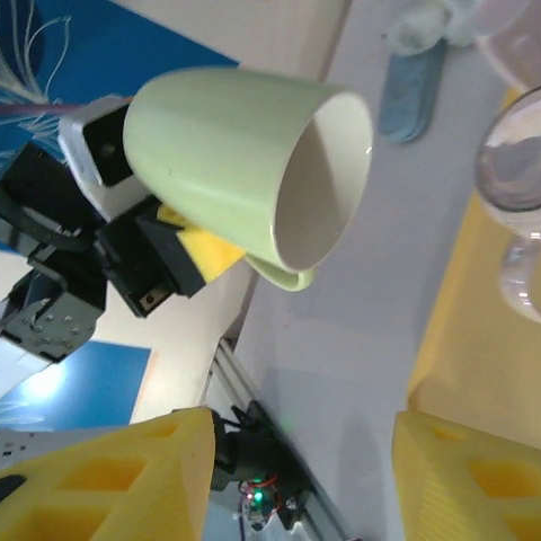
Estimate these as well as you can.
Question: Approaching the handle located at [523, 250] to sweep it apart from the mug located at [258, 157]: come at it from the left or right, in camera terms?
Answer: left

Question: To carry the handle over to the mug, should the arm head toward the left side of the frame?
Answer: yes

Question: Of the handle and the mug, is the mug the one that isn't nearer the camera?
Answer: no

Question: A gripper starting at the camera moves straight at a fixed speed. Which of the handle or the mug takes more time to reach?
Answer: the handle

